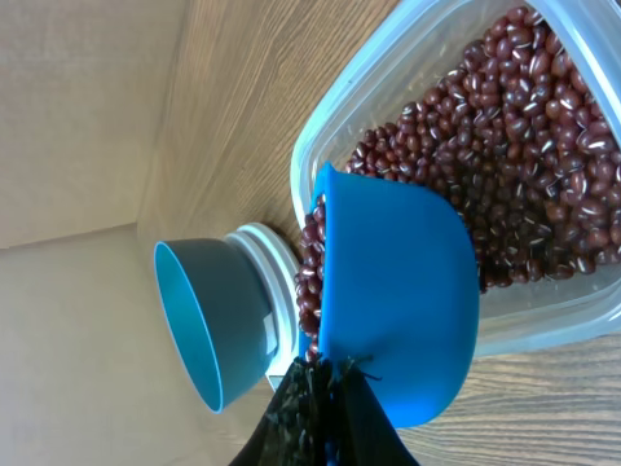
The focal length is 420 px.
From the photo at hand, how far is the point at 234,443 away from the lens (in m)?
0.82

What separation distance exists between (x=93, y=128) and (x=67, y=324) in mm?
570

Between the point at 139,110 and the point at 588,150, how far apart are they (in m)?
0.64

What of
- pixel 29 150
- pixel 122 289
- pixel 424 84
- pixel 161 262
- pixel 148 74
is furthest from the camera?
pixel 122 289

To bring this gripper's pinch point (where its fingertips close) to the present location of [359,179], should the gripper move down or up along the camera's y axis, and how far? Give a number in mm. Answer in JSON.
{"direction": "up", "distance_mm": 50}

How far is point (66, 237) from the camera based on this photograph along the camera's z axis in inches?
40.52

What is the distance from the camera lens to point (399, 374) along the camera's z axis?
0.330ft

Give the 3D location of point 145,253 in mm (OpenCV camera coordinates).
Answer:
(-416, 51, 1092)

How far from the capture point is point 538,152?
0.457ft

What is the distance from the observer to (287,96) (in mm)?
341

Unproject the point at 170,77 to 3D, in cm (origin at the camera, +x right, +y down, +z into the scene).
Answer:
(-19.0, -21.3, 58.3)

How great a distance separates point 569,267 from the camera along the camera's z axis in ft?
0.45

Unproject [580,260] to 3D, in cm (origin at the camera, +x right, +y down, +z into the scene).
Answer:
(8.9, 0.9, 13.1)

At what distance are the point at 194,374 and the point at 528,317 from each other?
386mm

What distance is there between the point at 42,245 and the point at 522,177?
1.10 m

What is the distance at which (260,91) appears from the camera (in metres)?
0.38

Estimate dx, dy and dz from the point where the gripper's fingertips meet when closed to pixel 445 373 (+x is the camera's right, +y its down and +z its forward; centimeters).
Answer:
(2.8, 0.1, 0.9)

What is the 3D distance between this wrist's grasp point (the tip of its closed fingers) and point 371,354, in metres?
0.01

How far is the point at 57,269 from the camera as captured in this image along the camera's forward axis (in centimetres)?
101.6

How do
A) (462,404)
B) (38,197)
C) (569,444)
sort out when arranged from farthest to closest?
(38,197) > (462,404) > (569,444)

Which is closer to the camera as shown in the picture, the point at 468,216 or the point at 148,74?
the point at 468,216

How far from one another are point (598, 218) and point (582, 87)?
0.04 metres

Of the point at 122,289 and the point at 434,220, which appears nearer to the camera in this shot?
the point at 434,220

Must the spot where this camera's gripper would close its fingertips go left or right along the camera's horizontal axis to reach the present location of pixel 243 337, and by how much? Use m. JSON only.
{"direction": "left", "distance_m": 0.059}

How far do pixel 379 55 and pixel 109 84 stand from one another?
0.52m

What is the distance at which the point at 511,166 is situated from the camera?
15.3cm

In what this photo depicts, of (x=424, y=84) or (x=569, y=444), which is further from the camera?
(x=569, y=444)
